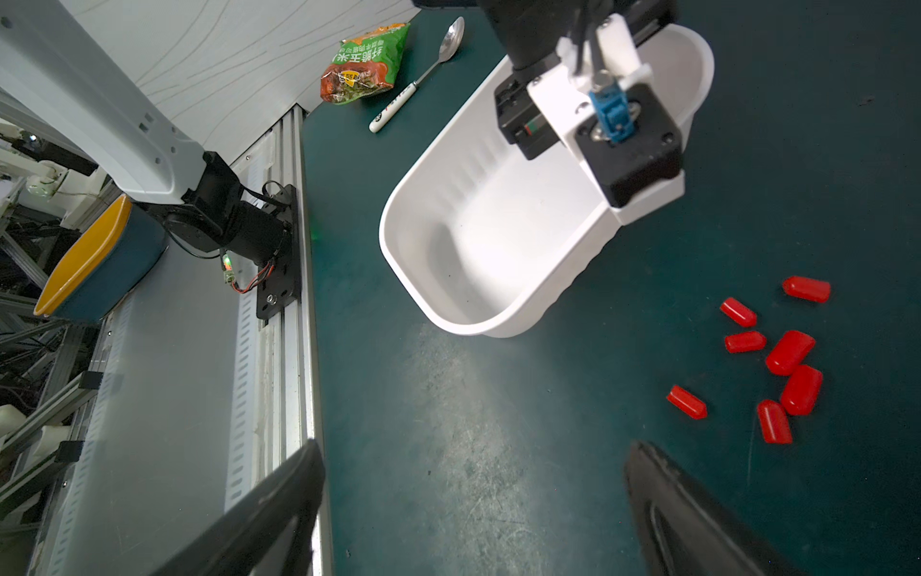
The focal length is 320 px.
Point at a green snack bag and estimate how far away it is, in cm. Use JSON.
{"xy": [362, 70], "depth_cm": 47.5}
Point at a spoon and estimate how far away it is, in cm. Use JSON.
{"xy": [455, 32], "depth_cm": 45.0}
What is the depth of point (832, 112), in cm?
22.4
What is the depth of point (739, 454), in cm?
18.1
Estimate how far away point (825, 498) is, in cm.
16.2
